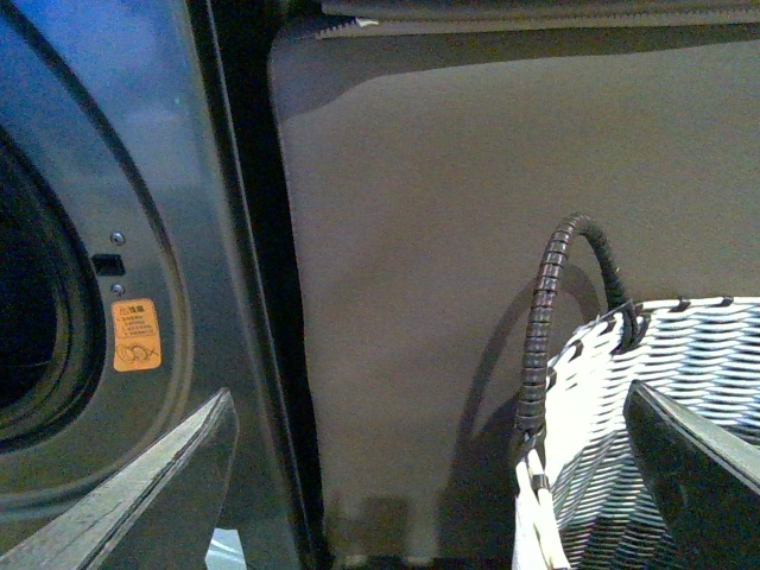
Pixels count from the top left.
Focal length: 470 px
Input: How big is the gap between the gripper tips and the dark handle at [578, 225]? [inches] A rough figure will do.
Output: 6 in.
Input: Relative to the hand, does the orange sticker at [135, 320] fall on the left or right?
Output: Left.
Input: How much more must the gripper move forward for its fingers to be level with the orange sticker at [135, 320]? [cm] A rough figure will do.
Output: 19 cm.
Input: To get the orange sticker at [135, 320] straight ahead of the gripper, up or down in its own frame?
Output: Down.
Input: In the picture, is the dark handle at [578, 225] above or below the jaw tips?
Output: Above.
